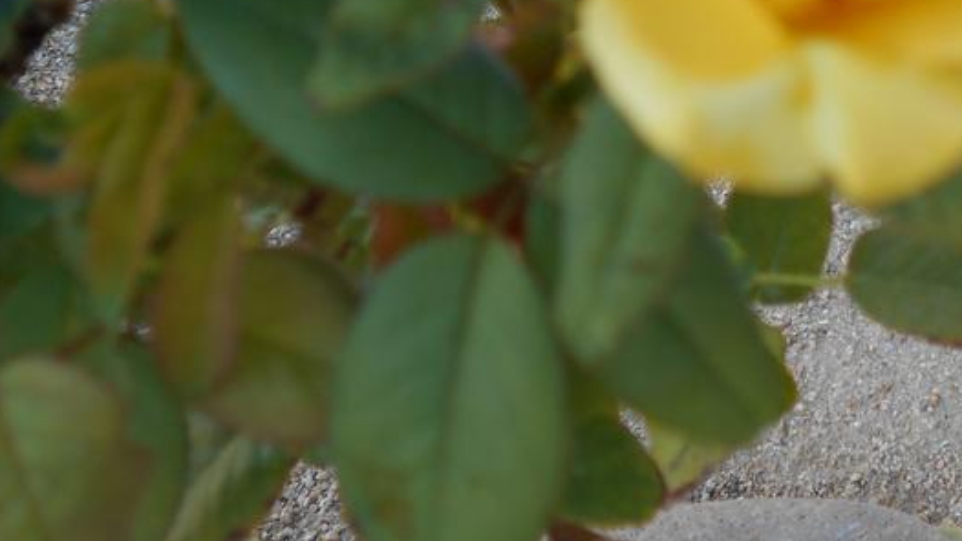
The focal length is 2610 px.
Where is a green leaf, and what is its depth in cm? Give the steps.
Pixel: (366, 136)
Edge pixels: (178, 2), (503, 174)
Size in pixels = sqrt((503 - 178)^2 + (174 - 2)^2) = 368 px
Physical size ≈ 5.0 cm
Depth = focal length * physical size / size in pixels = 2610 * 5.0 / 368 = 35.5 cm
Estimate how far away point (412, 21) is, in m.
0.335
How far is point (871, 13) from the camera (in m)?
0.307
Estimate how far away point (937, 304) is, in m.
0.454
